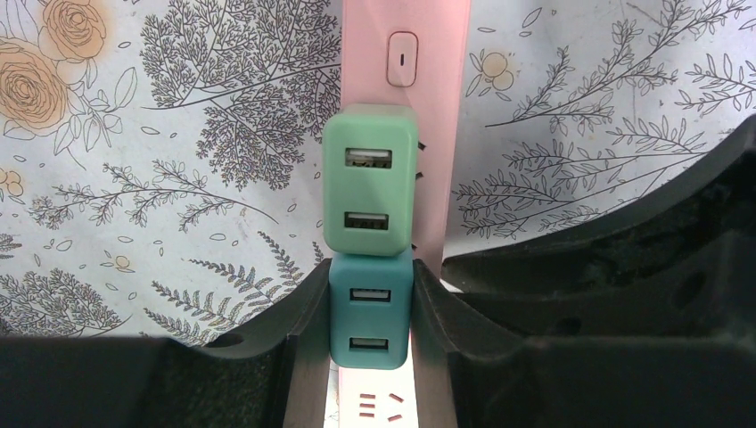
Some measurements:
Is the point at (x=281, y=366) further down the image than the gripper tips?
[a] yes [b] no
[a]
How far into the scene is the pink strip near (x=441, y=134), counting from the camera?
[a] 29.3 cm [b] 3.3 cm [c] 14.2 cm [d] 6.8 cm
[c]
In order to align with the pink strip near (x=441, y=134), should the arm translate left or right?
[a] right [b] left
[a]
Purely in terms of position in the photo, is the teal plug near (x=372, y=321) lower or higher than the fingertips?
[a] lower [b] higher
[a]
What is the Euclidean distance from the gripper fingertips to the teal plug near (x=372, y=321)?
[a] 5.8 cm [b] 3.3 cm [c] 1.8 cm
[b]
